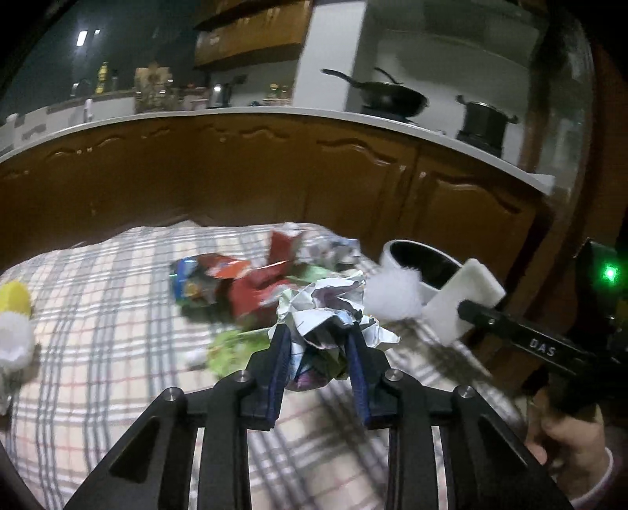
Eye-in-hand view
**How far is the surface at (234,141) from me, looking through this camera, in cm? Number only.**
103.4

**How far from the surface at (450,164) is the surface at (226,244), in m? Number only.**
0.710

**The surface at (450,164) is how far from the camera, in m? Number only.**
0.670

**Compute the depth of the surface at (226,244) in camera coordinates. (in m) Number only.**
0.410

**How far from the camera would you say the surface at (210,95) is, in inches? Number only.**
46.5

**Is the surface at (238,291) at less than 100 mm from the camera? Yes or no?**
no

